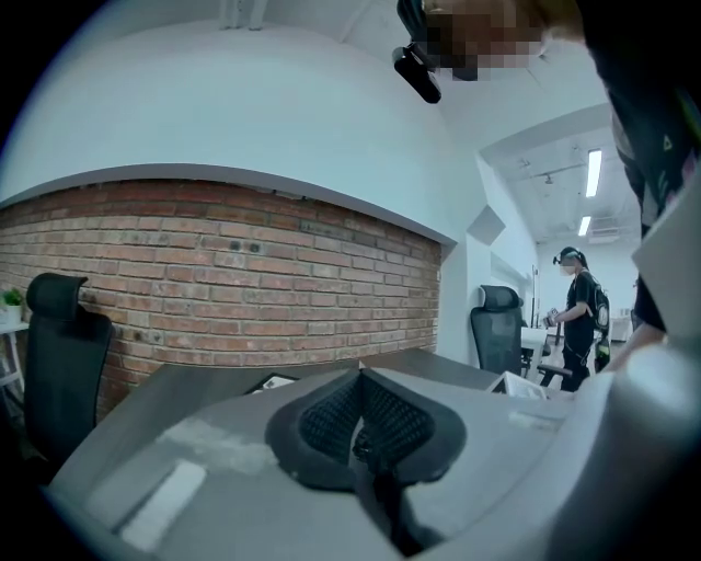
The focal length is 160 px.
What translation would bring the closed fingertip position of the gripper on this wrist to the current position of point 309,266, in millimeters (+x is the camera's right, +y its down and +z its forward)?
(-181, -118, 516)

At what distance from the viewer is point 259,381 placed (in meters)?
0.428

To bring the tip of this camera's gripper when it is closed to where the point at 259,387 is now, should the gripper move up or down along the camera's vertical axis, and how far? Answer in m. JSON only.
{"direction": "down", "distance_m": 0.247}

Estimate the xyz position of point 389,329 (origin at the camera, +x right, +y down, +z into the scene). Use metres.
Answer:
(0.177, 0.230, 0.800)

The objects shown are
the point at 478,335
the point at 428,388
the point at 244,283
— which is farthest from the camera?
the point at 478,335

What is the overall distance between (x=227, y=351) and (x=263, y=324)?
165 millimetres

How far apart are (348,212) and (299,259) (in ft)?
1.018

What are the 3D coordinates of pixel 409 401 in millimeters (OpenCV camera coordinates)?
(26, 55, 65)

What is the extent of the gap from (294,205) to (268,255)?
0.224m

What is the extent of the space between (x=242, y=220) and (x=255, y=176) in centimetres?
16.5

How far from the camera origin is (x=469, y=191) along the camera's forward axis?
813mm

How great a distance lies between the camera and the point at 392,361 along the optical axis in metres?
0.656

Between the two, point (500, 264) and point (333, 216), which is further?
point (500, 264)

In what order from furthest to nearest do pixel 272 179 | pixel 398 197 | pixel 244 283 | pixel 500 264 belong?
1. pixel 500 264
2. pixel 398 197
3. pixel 244 283
4. pixel 272 179

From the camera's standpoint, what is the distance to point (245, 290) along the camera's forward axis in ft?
1.697

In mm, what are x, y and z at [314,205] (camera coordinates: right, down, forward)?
(-161, -322, 635)

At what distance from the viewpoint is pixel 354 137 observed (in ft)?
1.824

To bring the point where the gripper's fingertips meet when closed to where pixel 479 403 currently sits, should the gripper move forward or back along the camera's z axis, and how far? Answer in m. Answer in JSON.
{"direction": "back", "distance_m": 0.058}

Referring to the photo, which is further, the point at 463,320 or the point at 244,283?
the point at 463,320

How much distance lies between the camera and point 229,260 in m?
0.492

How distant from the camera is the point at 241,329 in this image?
19.88 inches

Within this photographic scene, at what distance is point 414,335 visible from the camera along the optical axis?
0.883 m

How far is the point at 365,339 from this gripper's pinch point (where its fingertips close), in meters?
0.657

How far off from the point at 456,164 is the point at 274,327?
55.59 inches

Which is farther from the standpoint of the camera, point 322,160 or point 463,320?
point 463,320

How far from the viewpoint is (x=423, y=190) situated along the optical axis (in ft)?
2.427

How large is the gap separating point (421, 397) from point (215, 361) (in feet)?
2.245
